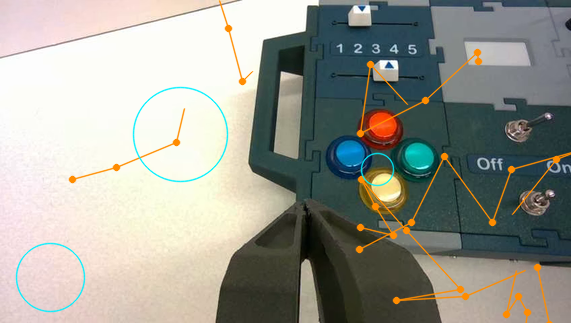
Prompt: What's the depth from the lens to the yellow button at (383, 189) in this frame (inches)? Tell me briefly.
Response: 7.7 inches.

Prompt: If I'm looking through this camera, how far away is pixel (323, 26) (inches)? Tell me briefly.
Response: Depth: 10.0 inches.

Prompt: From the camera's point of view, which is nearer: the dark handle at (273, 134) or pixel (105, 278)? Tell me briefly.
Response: Looks like the dark handle at (273, 134).

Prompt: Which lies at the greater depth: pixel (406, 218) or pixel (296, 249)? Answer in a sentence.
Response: It's pixel (406, 218).

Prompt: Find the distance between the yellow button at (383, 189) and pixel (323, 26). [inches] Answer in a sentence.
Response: I get 6.0 inches.

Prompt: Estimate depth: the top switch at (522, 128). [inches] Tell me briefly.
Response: 8.3 inches.

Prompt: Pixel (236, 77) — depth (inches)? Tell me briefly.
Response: Roughly 13.5 inches from the viewpoint.

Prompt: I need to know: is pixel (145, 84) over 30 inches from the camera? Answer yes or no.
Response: no

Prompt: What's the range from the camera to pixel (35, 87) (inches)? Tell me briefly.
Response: 13.9 inches, roughly.

